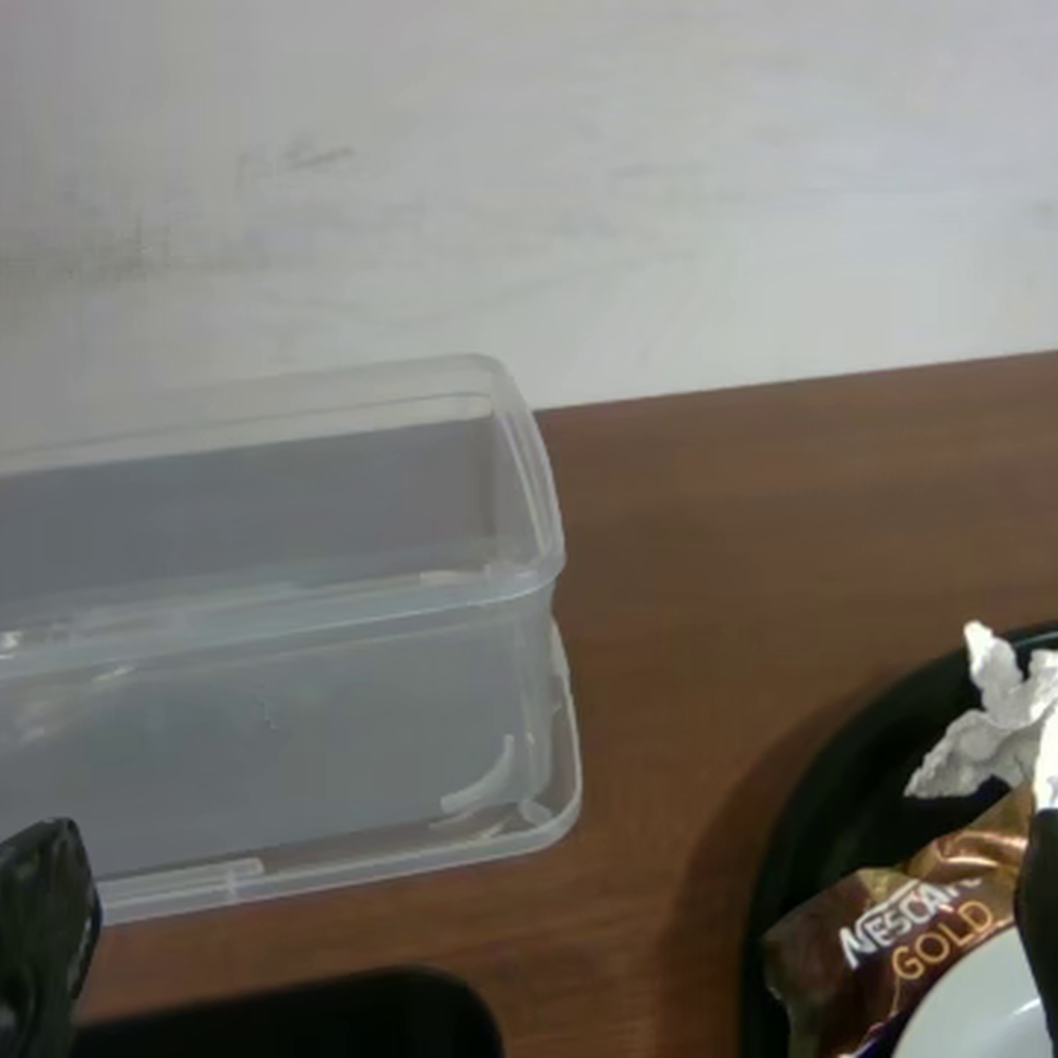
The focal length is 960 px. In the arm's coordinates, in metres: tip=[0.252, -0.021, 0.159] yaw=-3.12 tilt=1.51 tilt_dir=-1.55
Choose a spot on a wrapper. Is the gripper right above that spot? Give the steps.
Wrapper: at (889, 927)
Going straight down, the gripper lands: below the image
Gap right in the image ≈ 0.076 m
Gap up in the image ≈ 0.098 m
Image right, in the arm's axes = (cos(yaw), sin(yaw)) = (cos(-3.12), sin(-3.12)) = (-1.000, -0.022)
Image up, in the arm's axes = (-sin(yaw), cos(yaw)) = (0.022, -1.000)
Move = gap right · image right + gap up · image up = 0.076 · (-1.000, -0.022) + 0.098 · (0.022, -1.000) = (-0.074, -0.100) m
Target = tip + move = (0.252, -0.021) + (-0.074, -0.100) = (0.178, -0.121) m
Distance to move = √((-0.074)² + (-0.100)²) = 0.124 m
Lined up (within 0.02 m)? 0.124 ≥ 0.02, so no
